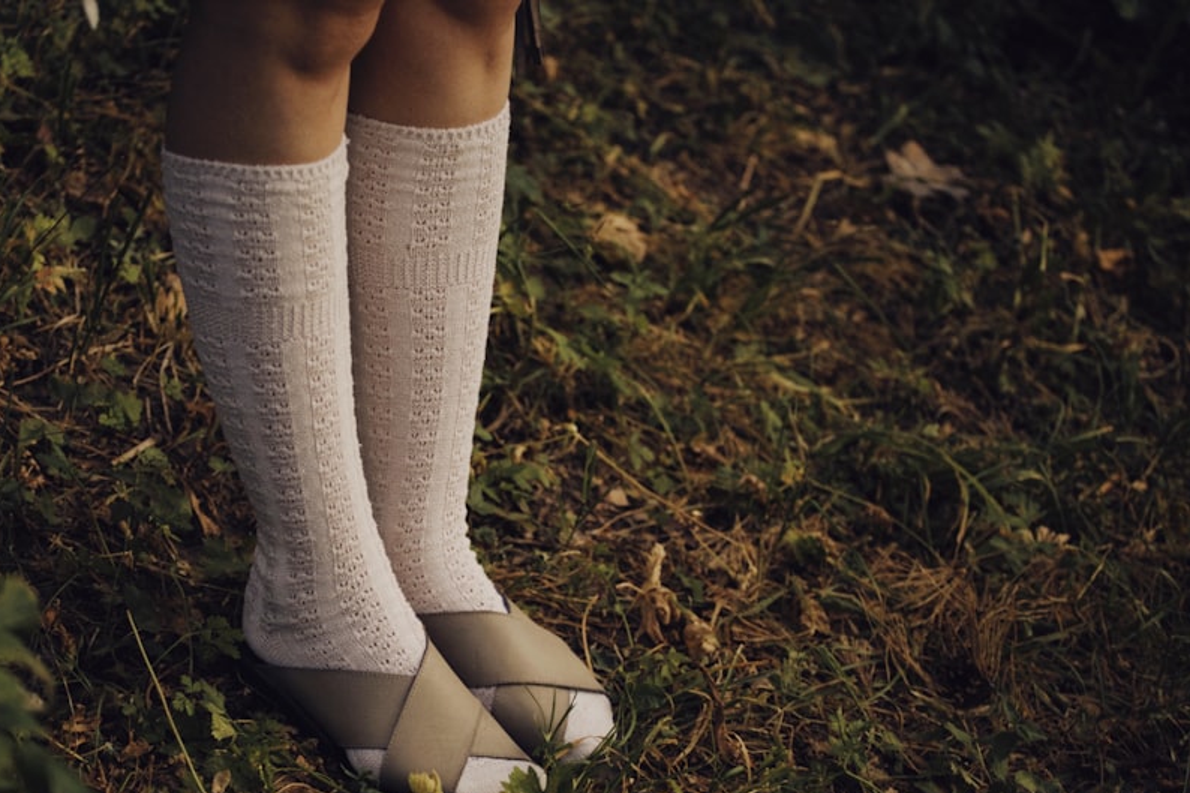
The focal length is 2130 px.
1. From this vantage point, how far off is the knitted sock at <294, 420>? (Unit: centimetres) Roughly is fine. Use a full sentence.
Along the camera's viewing axis, the knitted sock at <294, 420> is 125 cm out.
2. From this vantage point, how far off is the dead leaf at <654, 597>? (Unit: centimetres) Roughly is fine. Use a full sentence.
Along the camera's viewing axis, the dead leaf at <654, 597> is 154 cm out.
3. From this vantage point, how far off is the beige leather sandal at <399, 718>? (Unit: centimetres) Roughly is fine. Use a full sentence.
Along the camera's viewing axis, the beige leather sandal at <399, 718> is 134 cm out.
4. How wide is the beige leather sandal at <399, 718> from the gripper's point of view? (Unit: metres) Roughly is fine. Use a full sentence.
The breadth of the beige leather sandal at <399, 718> is about 0.09 m.
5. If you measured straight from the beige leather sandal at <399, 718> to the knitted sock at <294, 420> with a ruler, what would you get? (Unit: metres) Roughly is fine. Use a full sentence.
The estimated distance from the knitted sock at <294, 420> to the beige leather sandal at <399, 718> is 0.21 m.
